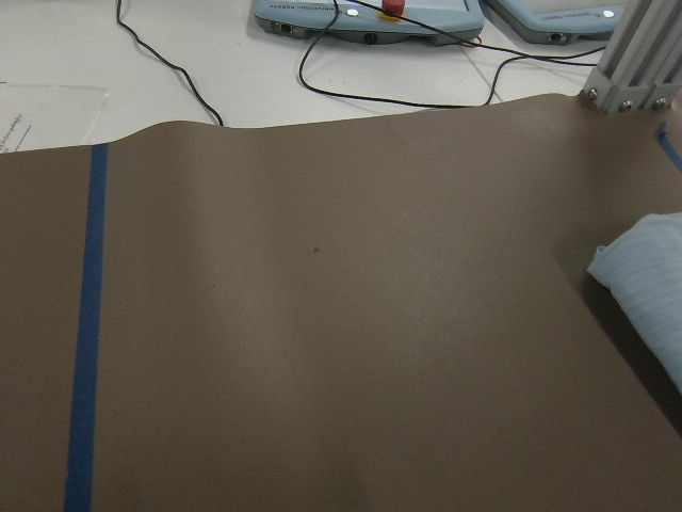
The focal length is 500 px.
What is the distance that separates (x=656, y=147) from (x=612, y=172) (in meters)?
0.056

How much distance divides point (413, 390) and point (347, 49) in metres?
0.517

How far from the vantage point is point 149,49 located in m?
0.600

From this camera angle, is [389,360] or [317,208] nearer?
[389,360]

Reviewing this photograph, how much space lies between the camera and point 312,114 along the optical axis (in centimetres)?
54.1

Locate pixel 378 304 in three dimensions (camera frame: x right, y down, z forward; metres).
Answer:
(0.020, 0.024, 0.263)

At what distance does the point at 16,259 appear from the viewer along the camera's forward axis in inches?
10.38

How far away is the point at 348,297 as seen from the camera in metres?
0.265

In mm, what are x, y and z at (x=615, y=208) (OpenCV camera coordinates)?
(180, -33, 325)

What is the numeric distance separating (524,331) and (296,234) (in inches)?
5.36

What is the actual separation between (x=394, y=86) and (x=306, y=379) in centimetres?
44.6

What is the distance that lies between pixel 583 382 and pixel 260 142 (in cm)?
24.3

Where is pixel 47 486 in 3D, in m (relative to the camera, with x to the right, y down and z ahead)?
(-0.117, 0.091, 0.196)

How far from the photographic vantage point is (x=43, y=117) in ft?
1.650

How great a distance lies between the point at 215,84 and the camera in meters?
0.564

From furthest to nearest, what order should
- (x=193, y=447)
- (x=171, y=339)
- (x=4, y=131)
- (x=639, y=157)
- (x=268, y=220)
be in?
(x=4, y=131) → (x=639, y=157) → (x=268, y=220) → (x=171, y=339) → (x=193, y=447)

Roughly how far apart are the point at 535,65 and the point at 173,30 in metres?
0.468

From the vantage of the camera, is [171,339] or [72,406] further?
[171,339]

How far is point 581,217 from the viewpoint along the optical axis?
31.7 cm

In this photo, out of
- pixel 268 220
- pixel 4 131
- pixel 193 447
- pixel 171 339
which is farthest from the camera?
pixel 4 131

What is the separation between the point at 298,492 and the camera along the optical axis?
20.3cm

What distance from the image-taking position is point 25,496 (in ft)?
0.635

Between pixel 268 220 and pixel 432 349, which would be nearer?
pixel 432 349
